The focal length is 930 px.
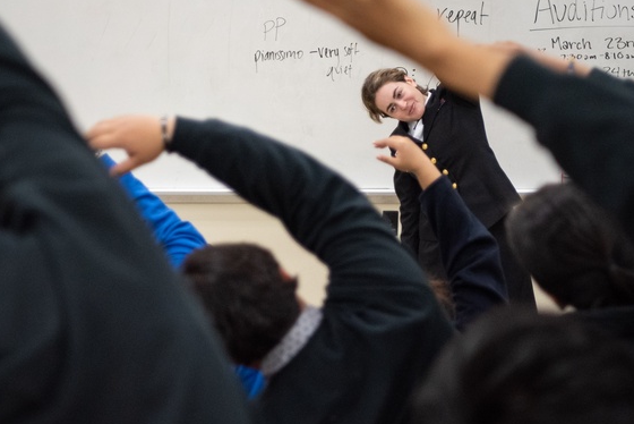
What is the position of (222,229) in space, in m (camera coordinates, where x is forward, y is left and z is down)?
(3.97, 0.40, 0.07)

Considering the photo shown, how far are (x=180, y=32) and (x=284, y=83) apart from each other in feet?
1.58

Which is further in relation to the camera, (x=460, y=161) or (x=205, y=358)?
(x=460, y=161)

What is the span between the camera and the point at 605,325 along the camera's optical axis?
1.04 metres

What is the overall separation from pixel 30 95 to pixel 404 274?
51cm

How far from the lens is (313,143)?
3.95m

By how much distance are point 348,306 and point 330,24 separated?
117 inches

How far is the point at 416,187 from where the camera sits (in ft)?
10.9

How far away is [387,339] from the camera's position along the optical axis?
3.37 ft

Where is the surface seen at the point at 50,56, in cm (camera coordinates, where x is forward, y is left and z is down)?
(386, 111, -65)

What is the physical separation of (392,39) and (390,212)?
10.5ft

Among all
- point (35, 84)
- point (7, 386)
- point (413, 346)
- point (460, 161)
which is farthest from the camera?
point (460, 161)

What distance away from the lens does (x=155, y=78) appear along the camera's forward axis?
12.8 ft

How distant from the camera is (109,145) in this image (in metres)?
1.07

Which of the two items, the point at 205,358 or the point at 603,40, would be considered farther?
the point at 603,40

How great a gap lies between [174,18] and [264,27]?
1.22ft

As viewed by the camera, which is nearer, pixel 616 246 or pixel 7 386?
pixel 7 386

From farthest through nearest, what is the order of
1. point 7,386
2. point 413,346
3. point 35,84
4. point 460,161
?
point 460,161 > point 413,346 > point 35,84 > point 7,386

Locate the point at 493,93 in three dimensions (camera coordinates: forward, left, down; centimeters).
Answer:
(71, -13, -9)

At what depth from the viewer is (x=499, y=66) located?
0.71 metres

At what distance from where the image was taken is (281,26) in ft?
12.7

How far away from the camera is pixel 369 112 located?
359 cm

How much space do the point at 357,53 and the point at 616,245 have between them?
288 cm
